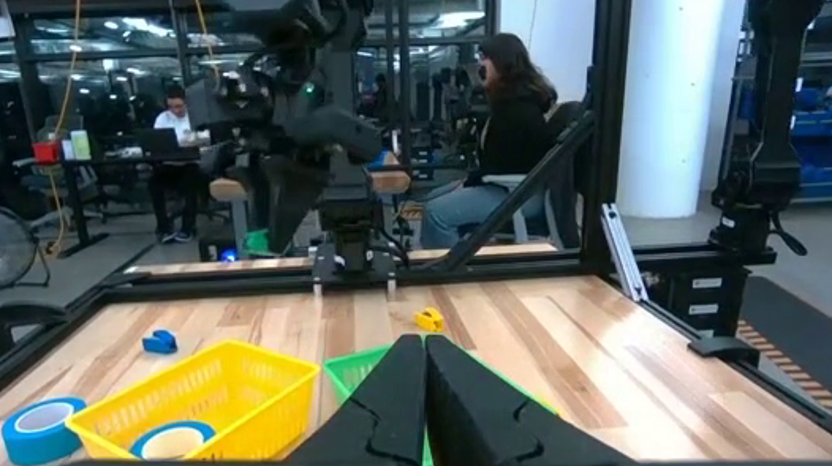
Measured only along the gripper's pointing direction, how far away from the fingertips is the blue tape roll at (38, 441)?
22.5 cm
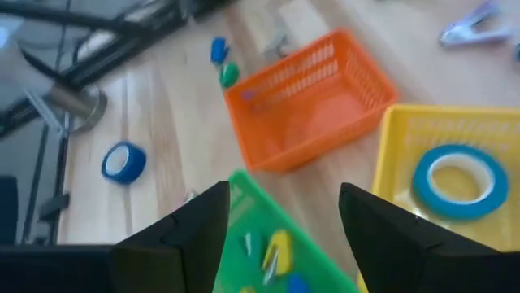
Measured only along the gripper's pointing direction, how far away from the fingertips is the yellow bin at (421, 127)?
12.6 cm
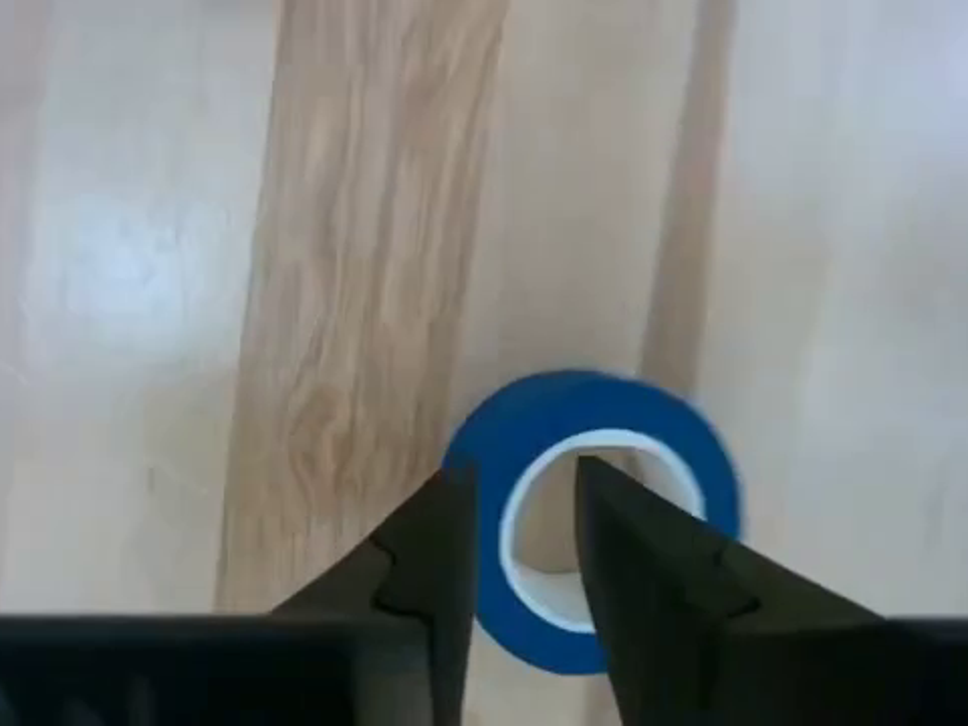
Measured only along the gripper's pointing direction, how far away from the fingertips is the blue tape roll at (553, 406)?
2.2 cm
